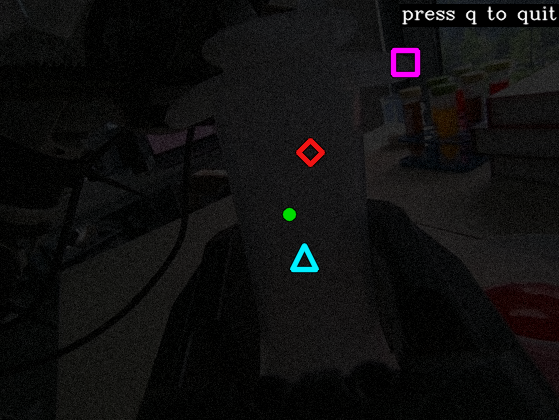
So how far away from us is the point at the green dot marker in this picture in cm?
7.5
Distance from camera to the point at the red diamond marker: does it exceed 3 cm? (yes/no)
Yes
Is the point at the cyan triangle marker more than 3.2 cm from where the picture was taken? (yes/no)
Yes
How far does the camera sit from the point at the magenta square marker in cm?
7.5
